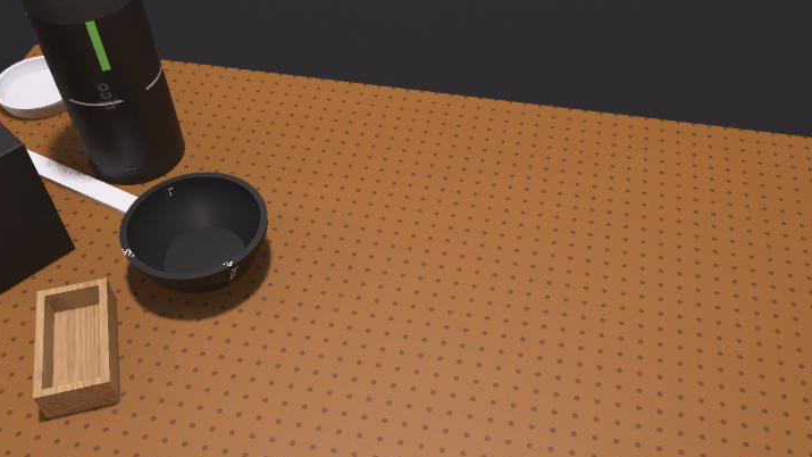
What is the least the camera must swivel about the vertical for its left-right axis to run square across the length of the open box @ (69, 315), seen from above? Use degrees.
13°

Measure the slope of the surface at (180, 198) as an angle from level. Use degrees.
69°

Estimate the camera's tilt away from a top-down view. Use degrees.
43°

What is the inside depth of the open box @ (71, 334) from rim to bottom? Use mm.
17 millimeters

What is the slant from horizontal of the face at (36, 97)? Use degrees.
0°

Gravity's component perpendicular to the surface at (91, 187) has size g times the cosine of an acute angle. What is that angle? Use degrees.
0°

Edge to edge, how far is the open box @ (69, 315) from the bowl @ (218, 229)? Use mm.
17 millimeters

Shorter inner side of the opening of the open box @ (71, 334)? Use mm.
31 millimeters

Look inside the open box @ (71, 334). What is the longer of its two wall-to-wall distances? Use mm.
67 millimeters

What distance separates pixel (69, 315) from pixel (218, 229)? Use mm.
107 millimeters

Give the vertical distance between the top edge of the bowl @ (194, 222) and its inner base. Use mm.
32 millimeters

